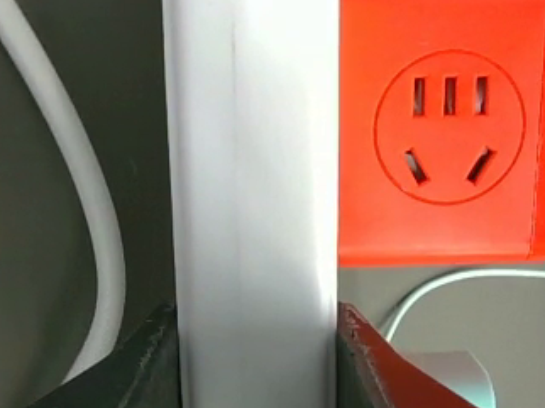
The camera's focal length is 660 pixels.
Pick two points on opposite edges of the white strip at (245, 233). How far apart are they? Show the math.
True size ≈ 2.7 cm
Endpoints: (175, 233), (334, 233)
Size in the image = 334 − 175 = 159 px
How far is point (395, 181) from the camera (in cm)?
13.3
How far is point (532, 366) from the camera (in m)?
0.36
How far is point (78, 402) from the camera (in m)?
0.09
